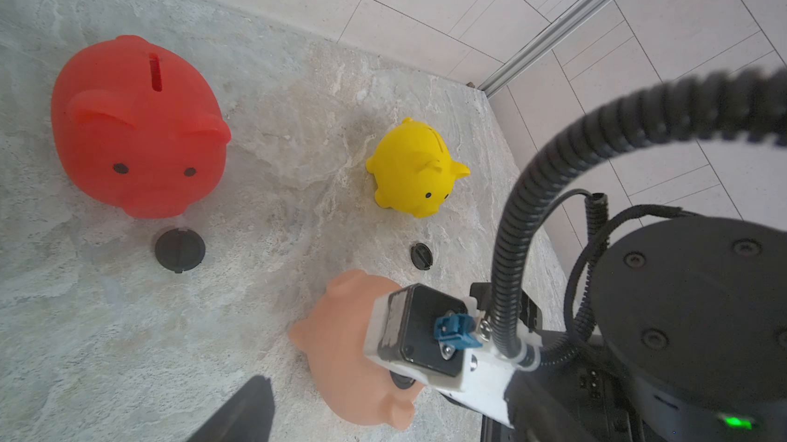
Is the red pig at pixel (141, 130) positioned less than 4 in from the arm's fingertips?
No
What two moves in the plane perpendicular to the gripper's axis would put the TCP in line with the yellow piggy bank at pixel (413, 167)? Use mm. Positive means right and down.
25, 40
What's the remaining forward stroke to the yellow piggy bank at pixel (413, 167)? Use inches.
11.4
